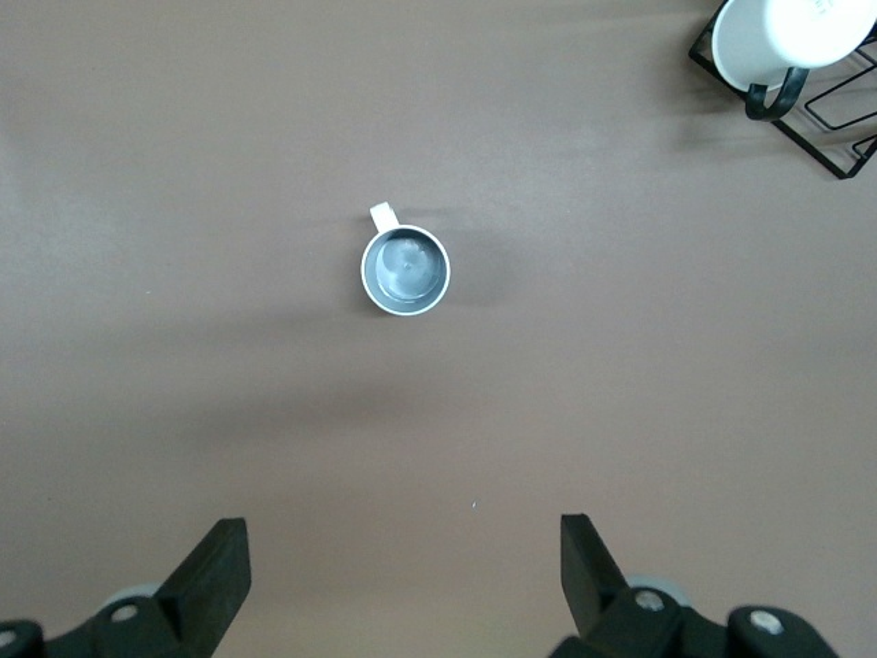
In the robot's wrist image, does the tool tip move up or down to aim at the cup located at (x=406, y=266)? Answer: up
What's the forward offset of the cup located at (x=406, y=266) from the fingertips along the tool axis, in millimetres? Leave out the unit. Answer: 416
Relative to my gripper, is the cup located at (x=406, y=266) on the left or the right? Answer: left
